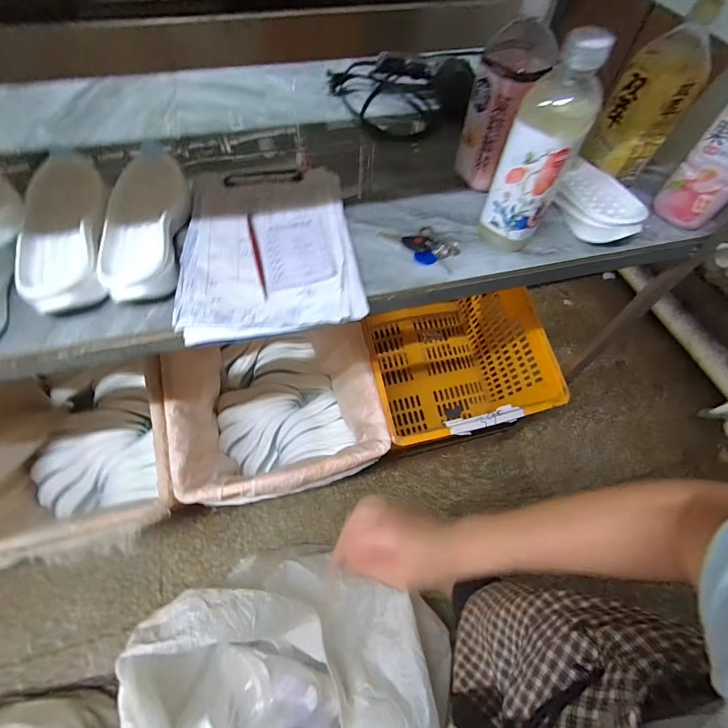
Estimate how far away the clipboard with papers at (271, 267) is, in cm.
50.7
